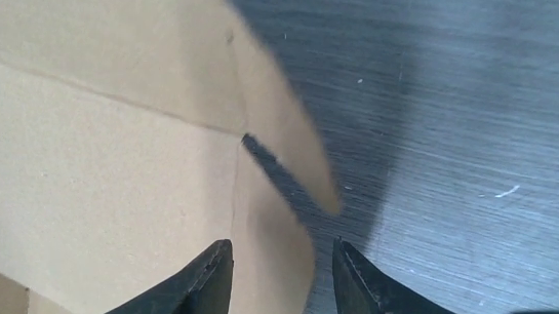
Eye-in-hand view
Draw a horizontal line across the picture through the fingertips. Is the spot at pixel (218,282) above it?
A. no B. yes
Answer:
A.
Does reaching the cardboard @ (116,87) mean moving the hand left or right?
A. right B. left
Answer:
B.
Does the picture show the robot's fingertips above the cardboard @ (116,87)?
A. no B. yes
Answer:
A.
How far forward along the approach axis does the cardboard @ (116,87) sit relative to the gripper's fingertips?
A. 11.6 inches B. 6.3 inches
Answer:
B.
